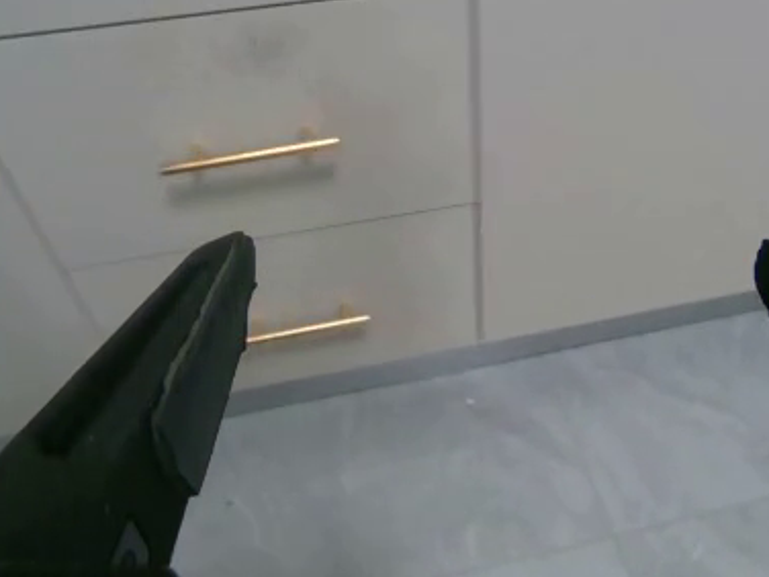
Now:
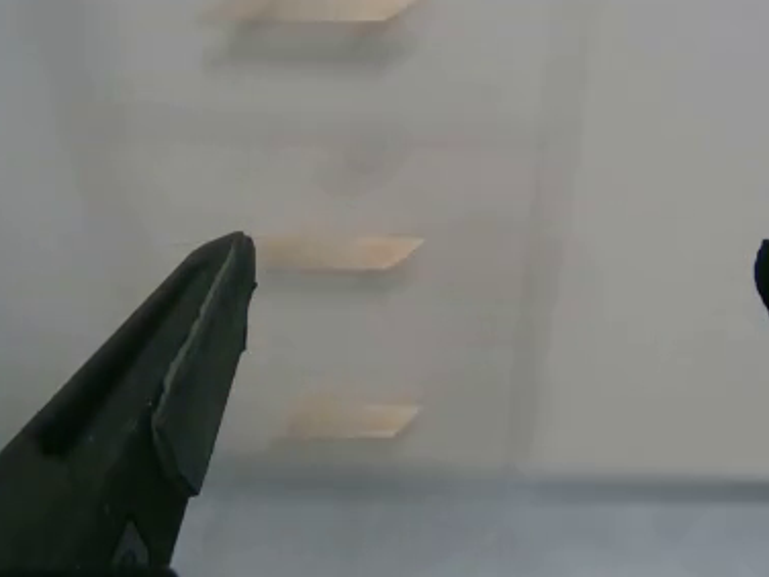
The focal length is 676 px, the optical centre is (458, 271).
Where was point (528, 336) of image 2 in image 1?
[471, 208]
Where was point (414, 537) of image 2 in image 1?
[395, 432]
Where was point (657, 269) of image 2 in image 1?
[585, 112]
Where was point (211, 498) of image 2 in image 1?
hidden
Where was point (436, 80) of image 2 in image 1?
out of view
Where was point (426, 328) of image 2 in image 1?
[367, 222]
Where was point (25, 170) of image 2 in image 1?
out of view
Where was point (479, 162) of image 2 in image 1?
[391, 31]
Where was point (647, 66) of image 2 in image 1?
out of view
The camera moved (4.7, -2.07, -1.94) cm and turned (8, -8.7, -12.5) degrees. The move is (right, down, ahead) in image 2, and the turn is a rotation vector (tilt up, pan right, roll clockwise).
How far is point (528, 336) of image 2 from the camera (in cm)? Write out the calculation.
Match in image 1: (471, 208)
Lens distortion: small
With the camera's turn undone = (471, 208) rotated by (-8, 8.7, 12.5) degrees = (577, 317)
Parallax in x = 577 - 528 = 49 px
Pixels from centre = 577 - 458 = 119 px
Depth = (focal length * move right - pixels from centre * move ahead) / parallax = (676 * 4.7 - 119 * (-1.94)) / 49 = (3177.2 - (-230.86)) / 49 = 3408.06 / 49 = 69.6 cm
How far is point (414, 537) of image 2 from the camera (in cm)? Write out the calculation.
Match in image 1: (395, 432)
Lens distortion: small
With the camera's turn undone = (395, 432) rotated by (-8, 8.7, 12.5) degrees = (452, 527)
Parallax in x = 452 - 414 = 38 px
Pixels from centre = 452 - 458 = -6 px
Depth = (focal length * move right - pixels from centre * move ahead) / parallax = (676 * 4.7 - (-6) * (-1.94)) / 38 = (3177.2 - 11.64) / 38 = 3165.56 / 38 = 83.3 cm
